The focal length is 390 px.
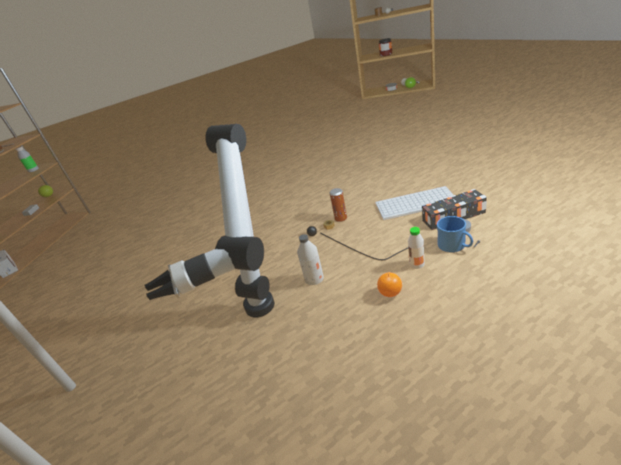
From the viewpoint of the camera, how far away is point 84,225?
80.42 inches

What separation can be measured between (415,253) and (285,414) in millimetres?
616

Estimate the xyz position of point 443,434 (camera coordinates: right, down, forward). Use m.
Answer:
(0.285, 0.433, 0.831)

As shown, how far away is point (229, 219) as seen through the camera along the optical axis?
2.899 ft

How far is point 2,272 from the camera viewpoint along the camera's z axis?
1.74 meters

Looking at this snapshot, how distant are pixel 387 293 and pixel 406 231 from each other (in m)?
0.37

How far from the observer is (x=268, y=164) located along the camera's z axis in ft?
7.27

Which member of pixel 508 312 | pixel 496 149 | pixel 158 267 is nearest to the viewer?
pixel 508 312

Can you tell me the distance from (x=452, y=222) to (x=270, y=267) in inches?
26.00

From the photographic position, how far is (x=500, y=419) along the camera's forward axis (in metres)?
0.83

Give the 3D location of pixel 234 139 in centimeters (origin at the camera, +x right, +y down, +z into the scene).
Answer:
(-20.1, -24.4, 102.1)

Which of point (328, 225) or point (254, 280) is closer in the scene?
point (254, 280)

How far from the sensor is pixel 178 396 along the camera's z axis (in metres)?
1.05

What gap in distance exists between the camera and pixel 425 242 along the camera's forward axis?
53.75 inches

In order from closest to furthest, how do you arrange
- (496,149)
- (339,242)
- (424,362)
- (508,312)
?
(424,362) → (508,312) → (339,242) → (496,149)

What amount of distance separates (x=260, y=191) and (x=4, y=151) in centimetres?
116.1

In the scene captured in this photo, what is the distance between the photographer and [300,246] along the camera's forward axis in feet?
4.06

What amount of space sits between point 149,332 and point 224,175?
0.65 metres

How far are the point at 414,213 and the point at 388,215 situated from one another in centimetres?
10.2

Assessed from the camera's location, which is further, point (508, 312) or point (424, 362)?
point (508, 312)

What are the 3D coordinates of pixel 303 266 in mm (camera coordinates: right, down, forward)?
(-24, 110, 1266)

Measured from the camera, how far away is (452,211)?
1.39m

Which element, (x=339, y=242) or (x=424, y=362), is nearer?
(x=424, y=362)
